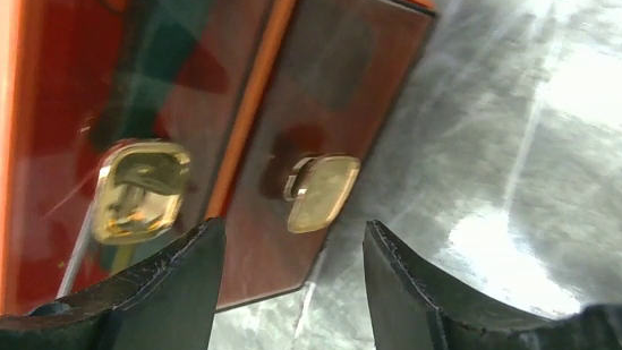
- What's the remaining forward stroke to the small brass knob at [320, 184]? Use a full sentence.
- The forward offset of the small brass knob at [320, 184] from the gripper's fingertips along the gripper's axis is 0.031 meters.
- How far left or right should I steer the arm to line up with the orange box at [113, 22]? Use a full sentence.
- Measured left/right from the fingertips, the orange box sits 0.047 meters left.
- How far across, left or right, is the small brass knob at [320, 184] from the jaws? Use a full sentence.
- Laterally, the small brass knob at [320, 184] lies away from the gripper tips by 0.010 meters right.
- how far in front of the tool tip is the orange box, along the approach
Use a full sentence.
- Projected onto the approach axis, the distance from the fingertips to the orange box comes to 0.026 meters.
